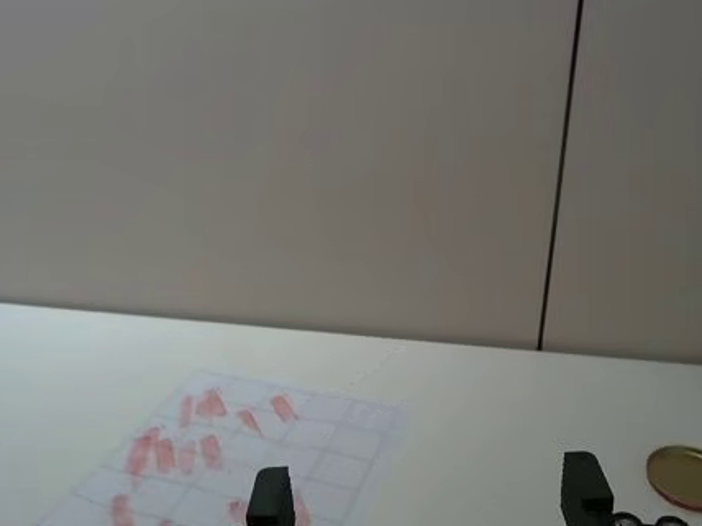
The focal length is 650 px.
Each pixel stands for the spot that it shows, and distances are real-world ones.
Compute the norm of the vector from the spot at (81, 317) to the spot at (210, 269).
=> 156 mm
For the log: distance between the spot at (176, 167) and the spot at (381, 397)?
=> 280 mm
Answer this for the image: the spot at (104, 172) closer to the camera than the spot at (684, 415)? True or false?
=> false
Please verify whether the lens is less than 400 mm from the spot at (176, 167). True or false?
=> false
